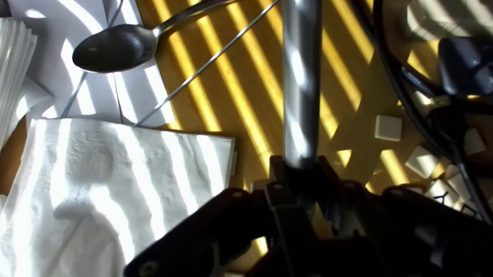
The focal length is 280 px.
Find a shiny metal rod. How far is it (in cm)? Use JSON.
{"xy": [302, 10], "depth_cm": 11.8}
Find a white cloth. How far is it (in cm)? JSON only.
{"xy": [115, 179], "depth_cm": 21.3}
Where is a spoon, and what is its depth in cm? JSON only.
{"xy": [118, 48], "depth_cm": 22.7}
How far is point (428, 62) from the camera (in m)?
0.231
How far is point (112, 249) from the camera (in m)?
0.202
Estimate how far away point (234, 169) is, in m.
0.217
